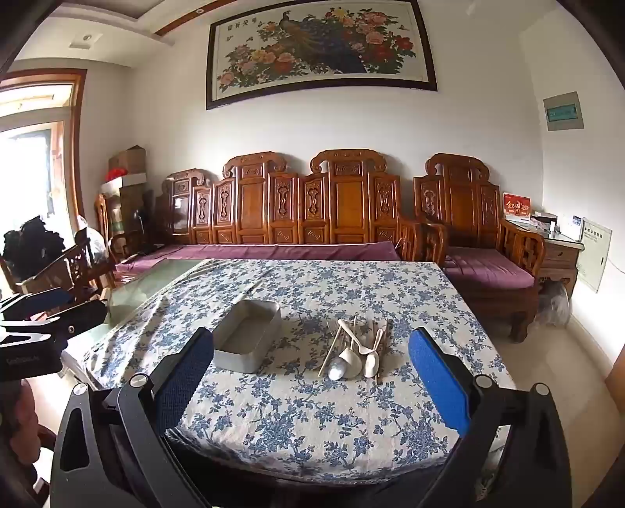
Estimate the camera's range to the spot at pixel (291, 180). A rough figure will do. Reply in plain English.
From the viewpoint of this photo, the spot at pixel (291, 180) is 1.6 m away.
From the camera's point of view, is the spot at pixel (515, 215) or the spot at pixel (430, 424) farther away? Reply in plain English.
Of the spot at pixel (430, 424) and the spot at pixel (515, 215), the more distant from the viewpoint is the spot at pixel (515, 215).
Need the closer of the spot at pixel (192, 416) and the spot at pixel (237, 315) to the camera. Reply in plain English.
Of the spot at pixel (192, 416) and the spot at pixel (237, 315), nearest the camera position is the spot at pixel (192, 416).
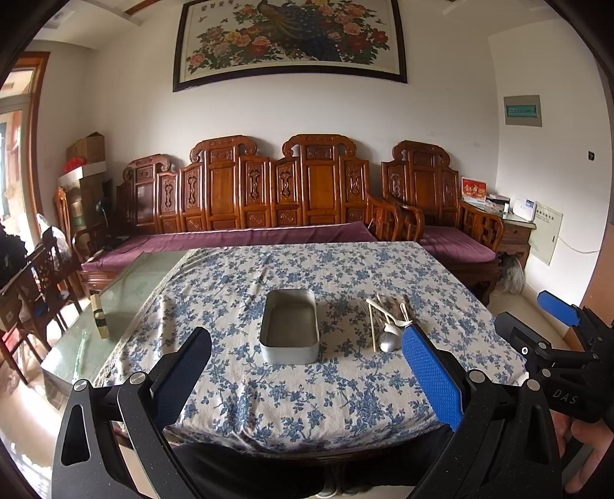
Estimate the camera's range to the spot at pixel (250, 370). A rough figure will do. Reply in plain English.
From the viewpoint of this photo, the spot at pixel (250, 370) is 0.4 m away.
From the camera's point of view, is the spot at pixel (306, 406) or the spot at pixel (291, 169) farther away? Reply in plain English.
Of the spot at pixel (291, 169) and the spot at pixel (306, 406), the more distant from the viewpoint is the spot at pixel (291, 169).
Need the closer of the spot at pixel (464, 100) and the spot at pixel (312, 449) to the camera. Reply in plain English.
Of the spot at pixel (464, 100) and the spot at pixel (312, 449), nearest the camera position is the spot at pixel (312, 449).
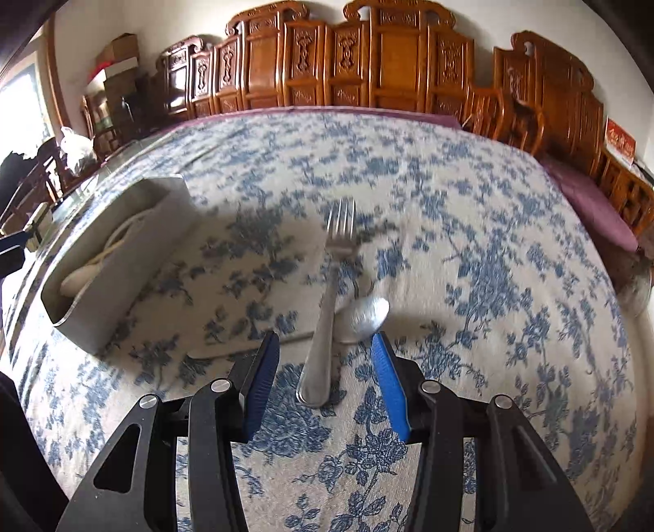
Estimate the camera's range to the spot at pixel (271, 300). A rough figure will do. Reply in plain English.
From the viewpoint of this photo, the spot at pixel (271, 300) is 0.2 m away.
From the camera's point of view, is the spot at pixel (440, 352) or the spot at pixel (202, 415) farther away? Reply in plain English.
Of the spot at pixel (202, 415) and the spot at pixel (440, 352), the more distant from the viewpoint is the spot at pixel (440, 352).
Need the closer of the spot at pixel (238, 232) and the spot at pixel (350, 491) to the camera. Reply in plain English.
Of the spot at pixel (238, 232) and the spot at pixel (350, 491), nearest the camera position is the spot at pixel (350, 491).
